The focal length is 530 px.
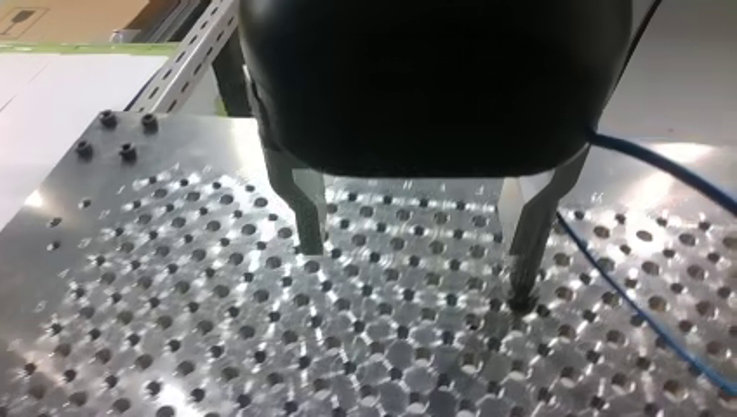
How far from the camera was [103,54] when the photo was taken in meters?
0.878

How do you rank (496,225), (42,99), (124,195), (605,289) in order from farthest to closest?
(42,99) → (124,195) → (496,225) → (605,289)

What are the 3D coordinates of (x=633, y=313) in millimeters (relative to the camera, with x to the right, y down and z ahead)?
(114, 39, 234)

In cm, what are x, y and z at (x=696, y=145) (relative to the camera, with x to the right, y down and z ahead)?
(18.4, -4.6, 30.3)

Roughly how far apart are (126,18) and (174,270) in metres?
0.887

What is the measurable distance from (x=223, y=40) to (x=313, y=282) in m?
0.800

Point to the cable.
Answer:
(633,304)

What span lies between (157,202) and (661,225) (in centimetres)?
26.9

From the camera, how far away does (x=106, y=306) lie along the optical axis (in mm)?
254

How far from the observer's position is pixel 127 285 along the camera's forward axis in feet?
0.860

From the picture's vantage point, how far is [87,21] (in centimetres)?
97.3

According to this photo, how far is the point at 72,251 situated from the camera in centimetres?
28.0

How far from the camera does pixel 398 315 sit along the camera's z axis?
0.241 meters

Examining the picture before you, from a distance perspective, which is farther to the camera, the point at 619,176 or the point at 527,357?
the point at 619,176

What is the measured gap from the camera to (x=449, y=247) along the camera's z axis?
10.42 inches

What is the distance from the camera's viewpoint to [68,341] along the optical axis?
0.242m

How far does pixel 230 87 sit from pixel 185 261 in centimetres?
77.4

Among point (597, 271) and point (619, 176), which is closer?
point (597, 271)
